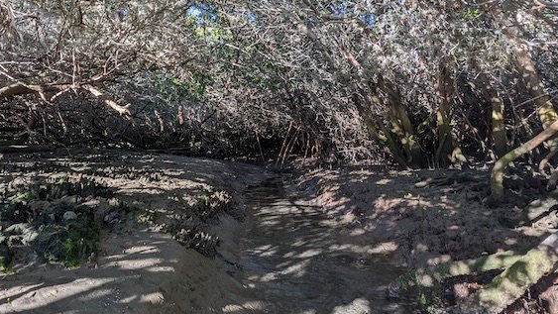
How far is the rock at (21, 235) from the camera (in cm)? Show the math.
Edge pixels: (3, 233), (38, 233)
Actual span ≈ 32.2 cm
Span in the image = 38 - 3 = 35 px
Focal length ≈ 490 px
Distance from the camera = focal length · actual span / span in the image = 490 · 32.2 / 35 = 450.8 cm
